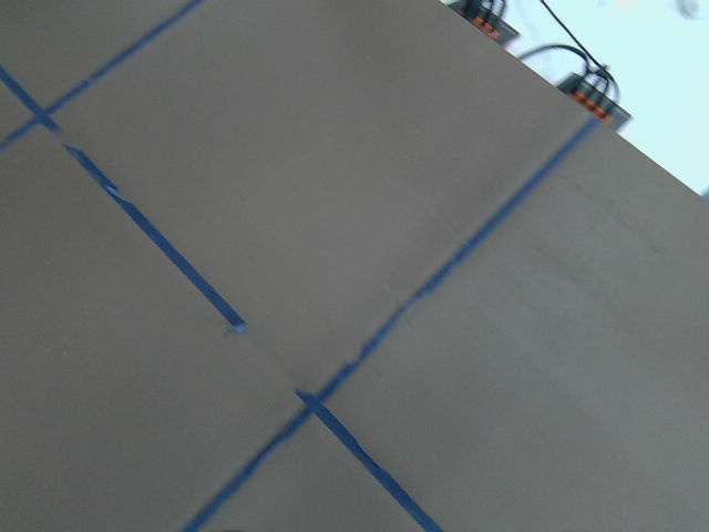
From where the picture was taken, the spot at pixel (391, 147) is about 51.4 cm away.
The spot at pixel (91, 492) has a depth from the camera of 40.5 cm.
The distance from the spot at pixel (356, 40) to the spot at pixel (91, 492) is 49.7 cm.
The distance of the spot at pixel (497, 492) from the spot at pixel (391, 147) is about 32.7 cm.
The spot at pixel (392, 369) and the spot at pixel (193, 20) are 43.2 cm apart.
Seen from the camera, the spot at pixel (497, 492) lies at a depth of 41.1 cm.
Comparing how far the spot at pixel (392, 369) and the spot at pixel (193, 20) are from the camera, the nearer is the spot at pixel (392, 369).
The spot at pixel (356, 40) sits 55.6 cm from the camera.
